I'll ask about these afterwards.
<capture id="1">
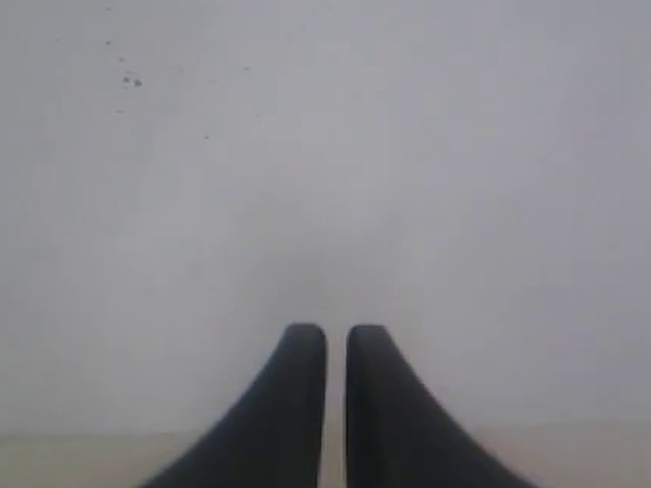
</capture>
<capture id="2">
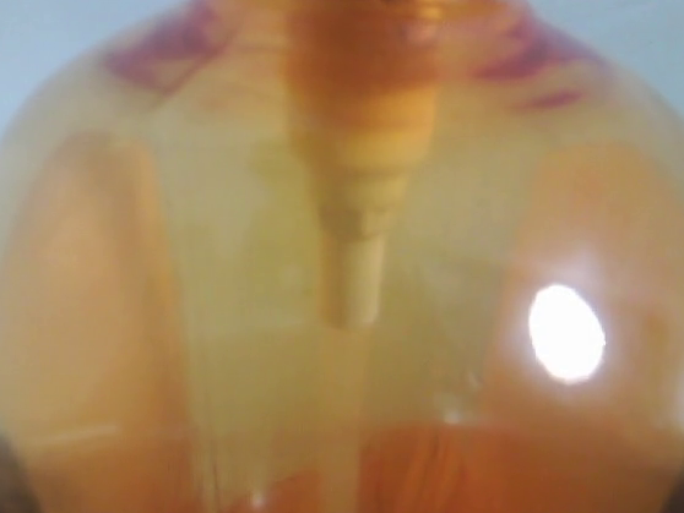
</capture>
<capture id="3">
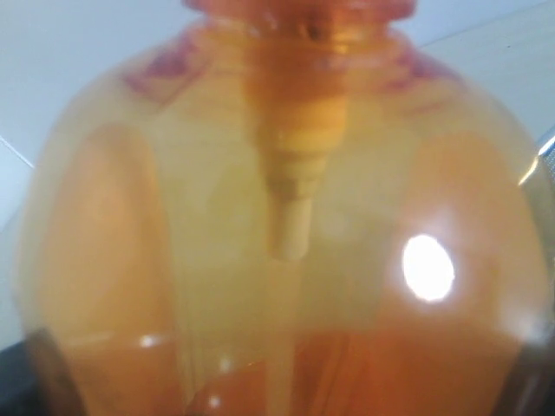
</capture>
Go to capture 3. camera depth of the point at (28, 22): 47.5 cm.
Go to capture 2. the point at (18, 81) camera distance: 51.7 cm.
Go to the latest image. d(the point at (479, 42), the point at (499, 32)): 2.0 cm.
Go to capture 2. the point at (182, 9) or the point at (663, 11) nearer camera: The point at (663, 11).
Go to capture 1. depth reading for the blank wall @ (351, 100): 67.8 cm.
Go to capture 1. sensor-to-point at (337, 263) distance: 72.0 cm.
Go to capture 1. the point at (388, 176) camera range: 71.0 cm.
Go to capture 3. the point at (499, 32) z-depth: 41.1 cm.
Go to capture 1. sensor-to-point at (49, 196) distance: 62.3 cm.
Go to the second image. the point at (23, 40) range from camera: 48.5 cm.
